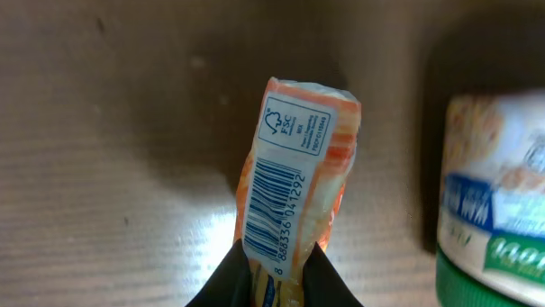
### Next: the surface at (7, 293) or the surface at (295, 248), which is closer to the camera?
surface at (295, 248)

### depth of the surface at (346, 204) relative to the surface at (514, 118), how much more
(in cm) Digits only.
4.9

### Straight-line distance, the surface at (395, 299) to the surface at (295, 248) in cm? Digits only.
9.5

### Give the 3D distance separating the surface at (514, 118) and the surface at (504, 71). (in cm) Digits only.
5.7

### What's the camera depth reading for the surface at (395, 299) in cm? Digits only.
14.1

